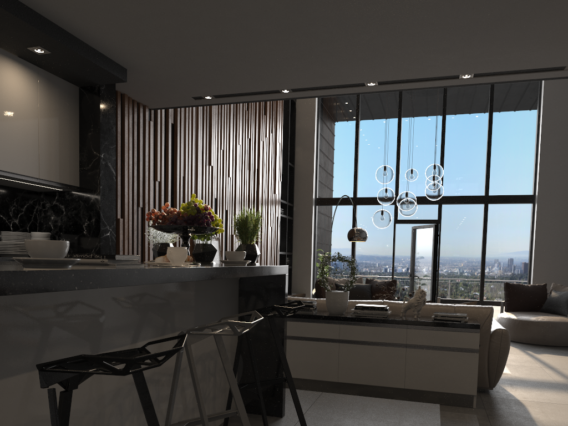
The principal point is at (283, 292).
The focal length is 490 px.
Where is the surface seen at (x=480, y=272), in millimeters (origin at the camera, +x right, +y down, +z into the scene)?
(3894, -386, 9642)

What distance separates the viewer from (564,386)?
4.78 m

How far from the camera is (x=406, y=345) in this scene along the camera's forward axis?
412cm

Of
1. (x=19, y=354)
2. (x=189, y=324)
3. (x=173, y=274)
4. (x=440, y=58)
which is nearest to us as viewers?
(x=19, y=354)

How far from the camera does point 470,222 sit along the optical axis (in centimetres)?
964

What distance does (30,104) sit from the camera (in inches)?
137

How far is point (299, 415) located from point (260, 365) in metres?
0.45

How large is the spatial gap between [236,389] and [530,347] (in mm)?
6266

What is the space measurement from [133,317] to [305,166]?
8868 millimetres

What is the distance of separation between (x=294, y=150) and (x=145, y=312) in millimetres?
8887

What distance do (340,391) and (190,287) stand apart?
7.79 feet

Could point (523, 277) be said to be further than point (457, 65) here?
Yes

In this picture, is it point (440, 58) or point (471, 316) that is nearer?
point (440, 58)

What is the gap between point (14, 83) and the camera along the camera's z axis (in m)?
3.34

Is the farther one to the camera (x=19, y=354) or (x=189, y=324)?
(x=189, y=324)

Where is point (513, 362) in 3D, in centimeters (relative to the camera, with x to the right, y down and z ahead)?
(280, 86, 591)

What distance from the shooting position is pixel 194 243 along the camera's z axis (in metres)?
5.72

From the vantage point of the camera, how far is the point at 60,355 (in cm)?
154

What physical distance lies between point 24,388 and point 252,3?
244cm

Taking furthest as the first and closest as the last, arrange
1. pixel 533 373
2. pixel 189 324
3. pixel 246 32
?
pixel 533 373
pixel 246 32
pixel 189 324

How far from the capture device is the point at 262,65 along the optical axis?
3.66 m

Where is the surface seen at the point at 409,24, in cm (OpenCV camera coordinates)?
(77, -165, 299)

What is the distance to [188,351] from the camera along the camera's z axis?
169 cm
